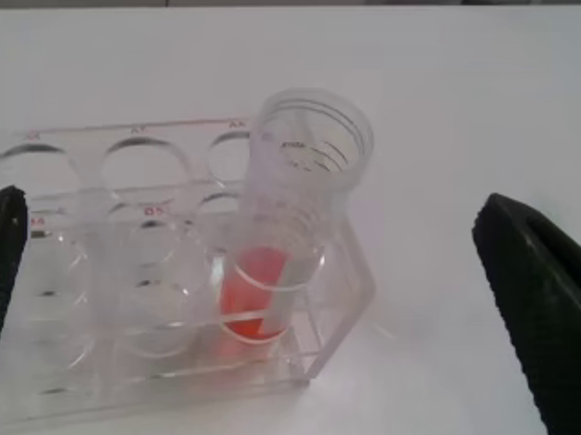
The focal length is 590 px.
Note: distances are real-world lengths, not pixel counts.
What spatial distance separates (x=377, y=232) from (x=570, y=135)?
0.513ft

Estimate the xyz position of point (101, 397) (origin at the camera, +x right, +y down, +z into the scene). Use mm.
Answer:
(-72, 68, 213)

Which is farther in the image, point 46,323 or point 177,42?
point 177,42

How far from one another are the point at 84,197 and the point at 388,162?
0.188 meters

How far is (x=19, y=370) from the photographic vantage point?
20.1 centimetres

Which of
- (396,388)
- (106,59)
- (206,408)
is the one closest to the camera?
(206,408)

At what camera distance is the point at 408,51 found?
0.392 m

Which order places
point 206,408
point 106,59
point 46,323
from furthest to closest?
point 106,59 → point 206,408 → point 46,323

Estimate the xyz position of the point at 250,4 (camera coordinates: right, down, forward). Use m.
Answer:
(-0.081, -0.408, 1.141)

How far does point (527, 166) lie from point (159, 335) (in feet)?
0.798

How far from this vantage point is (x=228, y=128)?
215 mm

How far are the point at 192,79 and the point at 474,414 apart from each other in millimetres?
221

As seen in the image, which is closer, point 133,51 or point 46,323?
point 46,323

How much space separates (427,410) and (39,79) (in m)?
0.252

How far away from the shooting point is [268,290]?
18.1cm

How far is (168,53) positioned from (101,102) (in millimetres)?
57

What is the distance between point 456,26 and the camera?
1.379 feet

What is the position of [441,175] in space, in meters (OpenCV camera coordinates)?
(0.079, -0.022, 0.332)

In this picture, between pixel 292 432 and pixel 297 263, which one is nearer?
pixel 297 263

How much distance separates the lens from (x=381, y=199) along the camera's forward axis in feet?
1.022

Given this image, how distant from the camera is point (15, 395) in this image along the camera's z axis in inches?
7.93

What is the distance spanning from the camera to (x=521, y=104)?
1.264ft

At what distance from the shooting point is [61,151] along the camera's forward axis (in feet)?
0.629
